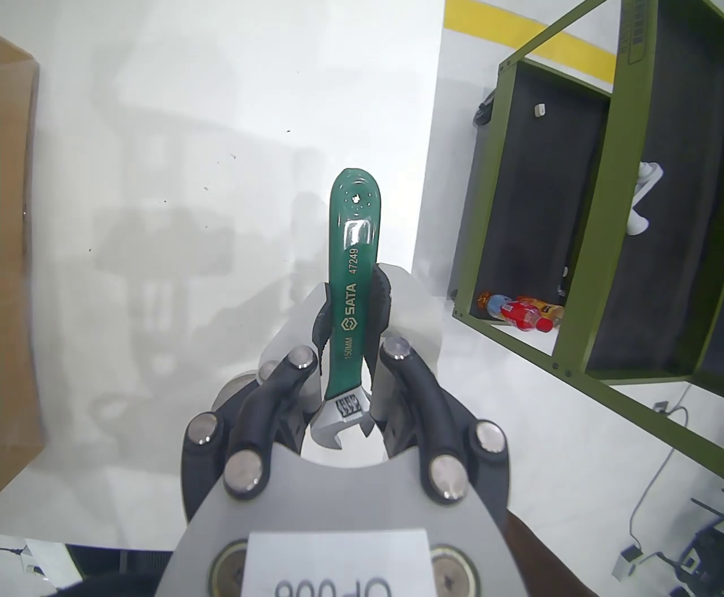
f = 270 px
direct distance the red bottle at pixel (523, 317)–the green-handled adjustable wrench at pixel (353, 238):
0.637 m
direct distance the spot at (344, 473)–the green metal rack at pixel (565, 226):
0.964 m
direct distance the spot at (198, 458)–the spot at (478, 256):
0.759 m
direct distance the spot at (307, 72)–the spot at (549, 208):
0.837 m
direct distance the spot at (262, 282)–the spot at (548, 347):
1.162 m
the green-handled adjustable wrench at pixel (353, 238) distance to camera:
0.116 m
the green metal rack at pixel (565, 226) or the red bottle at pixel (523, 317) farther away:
the green metal rack
